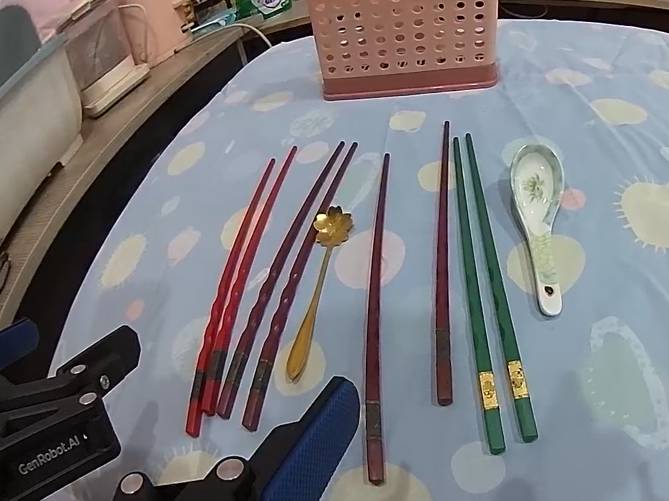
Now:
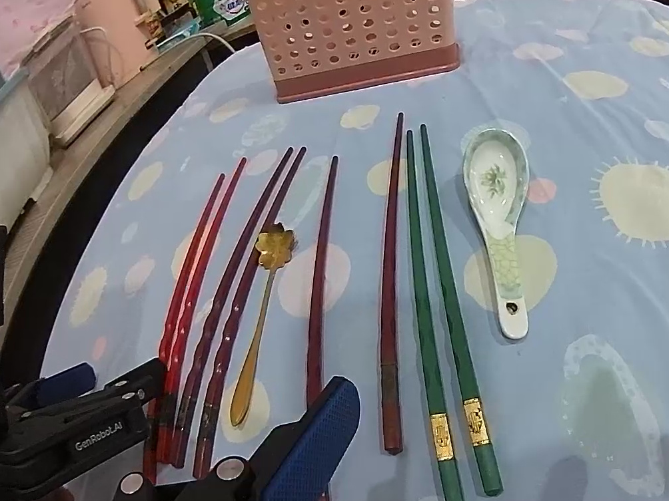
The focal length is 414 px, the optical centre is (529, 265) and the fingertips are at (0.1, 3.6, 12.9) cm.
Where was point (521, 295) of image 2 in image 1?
[557, 281]
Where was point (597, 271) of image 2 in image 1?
[618, 268]
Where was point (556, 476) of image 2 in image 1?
[580, 428]
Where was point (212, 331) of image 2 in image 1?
[268, 296]
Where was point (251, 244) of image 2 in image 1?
[307, 223]
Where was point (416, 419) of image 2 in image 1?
[465, 376]
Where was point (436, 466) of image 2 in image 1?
[481, 415]
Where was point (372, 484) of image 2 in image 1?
[422, 431]
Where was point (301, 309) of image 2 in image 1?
[358, 281]
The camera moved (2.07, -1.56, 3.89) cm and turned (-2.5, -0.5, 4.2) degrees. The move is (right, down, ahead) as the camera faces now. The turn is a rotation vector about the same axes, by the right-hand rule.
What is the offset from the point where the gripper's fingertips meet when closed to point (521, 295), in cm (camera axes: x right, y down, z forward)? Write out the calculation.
Match in image 1: (557, 281)
Lens distortion: small
Corrected for the turn = (557, 281) rotated by (2.5, 0.5, -4.2) degrees = (561, 261)
Parallax in x = 561 - 521 = 40 px
Pixels from centre = 561 - 529 = 32 px
Depth = (focal length × move right - pixels from centre × move ahead) / parallax = (414 × 2.07 - 32 × 3.89) / 40 = (856.98 - 124.48) / 40 = 732.5 / 40 = 18.3 cm
Right of the camera = (x - centre x) × depth / focal length = (521 - 529) × 18.3 / 414 = -0.4 cm
Down from the camera = (y - centre y) × depth / focal length = (295 - 265) × 18.3 / 414 = 1.3 cm
From the fingertips = (right, down, depth) - fingertips = (-0.4, 1.3, 18.3) - (0.1, 3.6, 12.9) = (-0.5, -2.3, 5.4) cm
Would closing now pinch that exact spot? no
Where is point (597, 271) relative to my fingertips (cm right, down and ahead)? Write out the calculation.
Match in image 1: (618, 268)
Lens distortion: small
Corrected for the turn = (618, 268) rotated by (2.5, 0.5, -4.2) degrees = (621, 243)
Parallax in y = 243 - 271 = -28 px
Pixels from centre = 243 - 265 = -22 px
Depth = (focal length × move down - pixels from centre × move ahead) / parallax = (414 × (-1.56) - (-22) × 3.89) / (-28) = (-645.84 - (-85.58)) / (-28) = -560.26 / (-28) = 20.0 cm
Right of the camera = (x - centre x) × depth / focal length = (597 - 529) × 20.0 / 414 = 3.3 cm
Down from the camera = (y - centre y) × depth / focal length = (271 - 265) × 20.0 / 414 = 0.3 cm
From the fingertips = (right, down, depth) - fingertips = (3.3, 0.3, 20.0) - (0.1, 3.6, 12.9) = (3.2, -3.3, 7.1) cm
Would closing now pinch that exact spot? no
